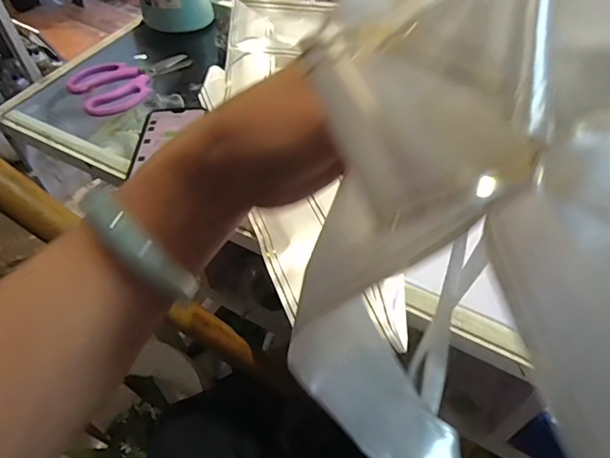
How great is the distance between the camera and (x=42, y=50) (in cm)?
186.8

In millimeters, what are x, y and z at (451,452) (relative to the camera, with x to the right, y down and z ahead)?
(110, 167, 349)

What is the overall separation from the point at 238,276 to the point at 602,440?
0.458m

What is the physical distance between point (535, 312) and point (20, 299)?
21.8 cm

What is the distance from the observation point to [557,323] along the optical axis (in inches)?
7.84

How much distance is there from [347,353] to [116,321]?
15.5 cm

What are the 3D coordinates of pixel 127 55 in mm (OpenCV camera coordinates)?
(-276, -270, 725)

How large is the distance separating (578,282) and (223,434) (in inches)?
18.39

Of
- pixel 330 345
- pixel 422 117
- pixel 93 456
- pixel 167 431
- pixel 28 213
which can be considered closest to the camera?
pixel 422 117

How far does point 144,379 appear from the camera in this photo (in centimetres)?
95.1

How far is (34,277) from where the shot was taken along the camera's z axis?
0.651ft

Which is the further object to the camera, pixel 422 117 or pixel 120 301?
pixel 120 301

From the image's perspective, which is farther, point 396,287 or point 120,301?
point 396,287

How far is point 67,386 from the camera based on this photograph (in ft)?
0.684

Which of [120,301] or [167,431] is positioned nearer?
[120,301]

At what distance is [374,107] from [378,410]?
0.233 metres

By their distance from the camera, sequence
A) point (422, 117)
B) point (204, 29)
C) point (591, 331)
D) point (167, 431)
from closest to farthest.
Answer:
point (422, 117)
point (591, 331)
point (167, 431)
point (204, 29)

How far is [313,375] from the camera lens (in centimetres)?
28.5

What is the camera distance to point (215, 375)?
81.6cm

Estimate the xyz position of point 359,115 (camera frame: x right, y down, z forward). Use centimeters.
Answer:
(1.9, -3.9, 15.9)

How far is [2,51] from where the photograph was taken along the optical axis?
1.799 metres

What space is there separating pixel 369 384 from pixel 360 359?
0.062 ft

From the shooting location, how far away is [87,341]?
0.206 meters
